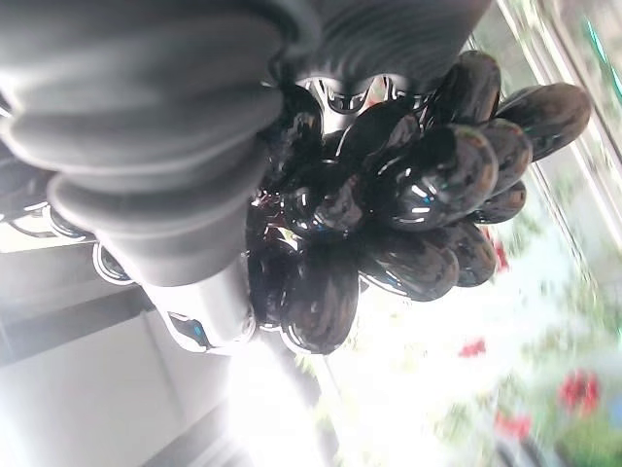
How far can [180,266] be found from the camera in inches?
2.37

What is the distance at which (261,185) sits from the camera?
8.9cm

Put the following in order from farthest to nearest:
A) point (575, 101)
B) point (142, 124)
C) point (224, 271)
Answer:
point (575, 101), point (224, 271), point (142, 124)

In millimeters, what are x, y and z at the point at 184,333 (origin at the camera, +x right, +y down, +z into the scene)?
(-30, 22, 81)

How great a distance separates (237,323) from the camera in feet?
0.258

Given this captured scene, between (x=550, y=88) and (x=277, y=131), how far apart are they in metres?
0.089

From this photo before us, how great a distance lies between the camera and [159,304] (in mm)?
71

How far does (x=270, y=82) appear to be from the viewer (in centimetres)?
5.6

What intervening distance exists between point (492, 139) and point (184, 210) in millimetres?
77

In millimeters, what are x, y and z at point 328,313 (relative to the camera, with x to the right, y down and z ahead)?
(8, 17, 79)

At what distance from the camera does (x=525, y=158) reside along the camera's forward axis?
8.3 cm

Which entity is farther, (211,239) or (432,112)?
(432,112)

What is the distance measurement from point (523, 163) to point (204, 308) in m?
0.091

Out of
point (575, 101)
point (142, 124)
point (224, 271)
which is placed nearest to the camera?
point (142, 124)

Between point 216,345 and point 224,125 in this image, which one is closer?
point 224,125

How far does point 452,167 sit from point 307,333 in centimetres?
5.3

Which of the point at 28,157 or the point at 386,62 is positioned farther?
the point at 386,62

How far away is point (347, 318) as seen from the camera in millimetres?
82

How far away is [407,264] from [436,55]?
0.049 m

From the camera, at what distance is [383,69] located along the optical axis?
0.228 ft

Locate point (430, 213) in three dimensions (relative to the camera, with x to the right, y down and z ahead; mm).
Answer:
(32, -8, 74)

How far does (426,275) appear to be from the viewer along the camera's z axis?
0.080 meters

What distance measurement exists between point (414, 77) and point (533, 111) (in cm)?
4.7
